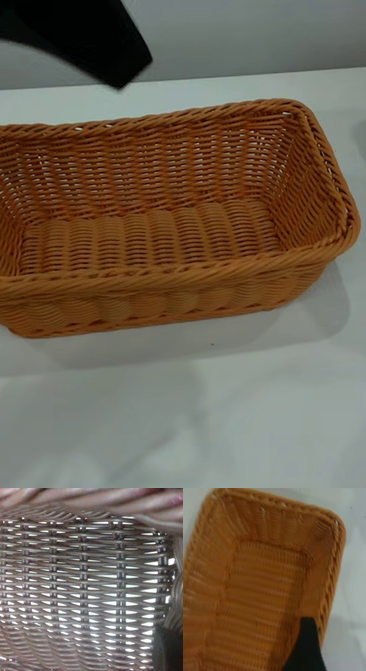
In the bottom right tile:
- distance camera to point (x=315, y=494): 42.0 cm
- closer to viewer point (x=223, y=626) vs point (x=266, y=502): point (x=266, y=502)
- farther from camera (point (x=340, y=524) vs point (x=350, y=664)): point (x=350, y=664)
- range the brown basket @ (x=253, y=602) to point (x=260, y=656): 8.6 cm
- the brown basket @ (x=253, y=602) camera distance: 39.1 cm
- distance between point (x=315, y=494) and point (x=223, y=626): 27.9 cm
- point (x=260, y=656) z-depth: 37.3 cm
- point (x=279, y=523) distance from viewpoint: 34.7 cm
